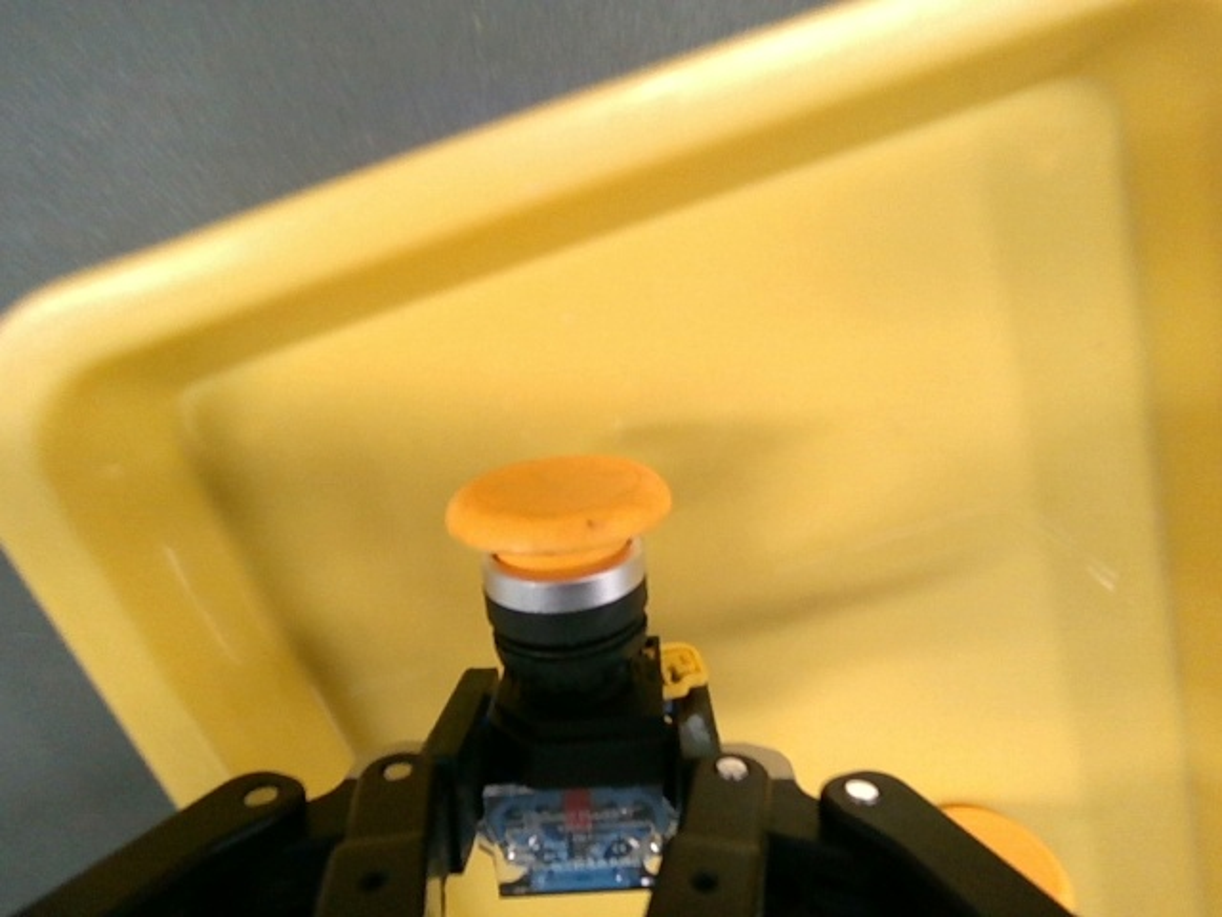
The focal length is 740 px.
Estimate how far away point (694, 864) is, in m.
0.09
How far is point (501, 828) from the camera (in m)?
0.13
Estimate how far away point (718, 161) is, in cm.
14.1
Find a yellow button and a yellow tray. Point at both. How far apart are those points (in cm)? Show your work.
Yellow button: pixel (554, 516), depth ≈ 12.1 cm
Yellow tray: pixel (867, 268), depth ≈ 16.4 cm
Gap in the image plane ≈ 8.4 cm
Depth gap = 16.4 − 12.1 = 4.3 cm
Total distance = √(gap in the image plane² + depth gap²) = √(8.4² + 4.3²) = 9.4 cm
